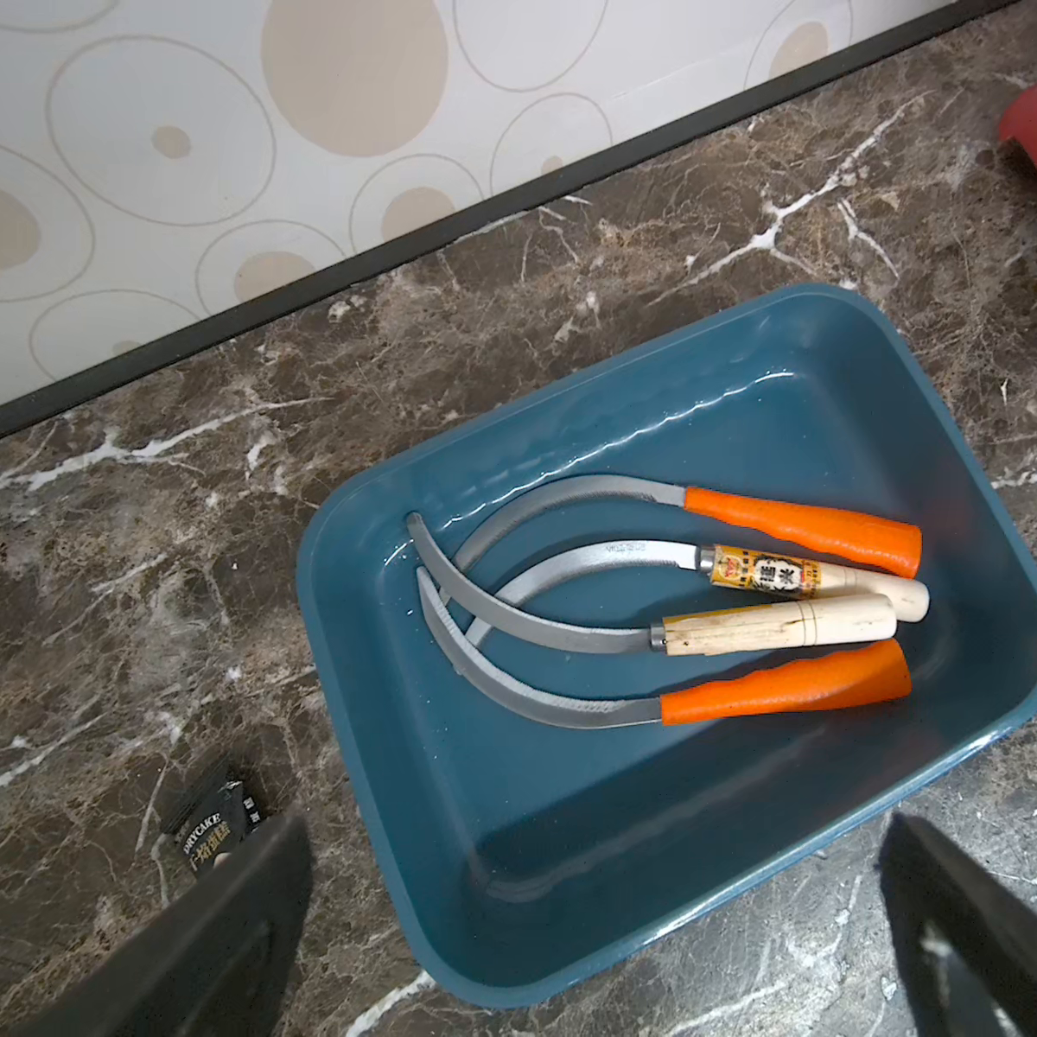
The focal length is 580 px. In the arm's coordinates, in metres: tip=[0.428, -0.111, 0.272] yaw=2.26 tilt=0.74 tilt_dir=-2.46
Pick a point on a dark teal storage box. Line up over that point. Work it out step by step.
Dark teal storage box: at (629, 854)
Going straight down, the gripper lands at: (594, 731)
Offset right in the image ≈ 0.020 m
Offset up in the image ≈ -0.059 m
Image right, in the arm's axes = (cos(yaw), sin(yaw)) = (cos(2.26), sin(2.26)) = (-0.636, 0.772)
Image up, in the arm's axes = (-sin(yaw), cos(yaw)) = (-0.772, -0.636)
Move = offset right × image right + offset up × image up = 0.020 × (-0.636, 0.772) + (-0.059) × (-0.772, -0.636) = (0.033, 0.053) m
Goal = tip + move = (0.428, -0.111) + (0.033, 0.053) = (0.461, -0.058) m
Distance to move = √(0.033² + 0.053²) = 0.062 m
Lined up before moving (within 0.02 m)? 0.062 ≥ 0.02, so no
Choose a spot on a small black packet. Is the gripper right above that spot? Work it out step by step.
Small black packet: at (214, 822)
Going straight down, the gripper lands at: (594, 731)
Offset right in the image ≈ -0.203 m
Offset up in the image ≈ -0.041 m
Image right, in the arm's axes = (cos(yaw), sin(yaw)) = (cos(2.26), sin(2.26)) = (-0.636, 0.772)
Image up, in the arm's axes = (-sin(yaw), cos(yaw)) = (-0.772, -0.636)
Move = offset right × image right + offset up × image up = -0.203 × (-0.636, 0.772) + (-0.041) × (-0.772, -0.636) = (0.161, -0.131) m
Goal = tip + move = (0.428, -0.111) + (0.161, -0.131) = (0.589, -0.242) m
Distance to move = √(0.161² + (-0.131)²) = 0.208 m
Lined up (within 0.02 m)? 0.208 ≥ 0.02, so no
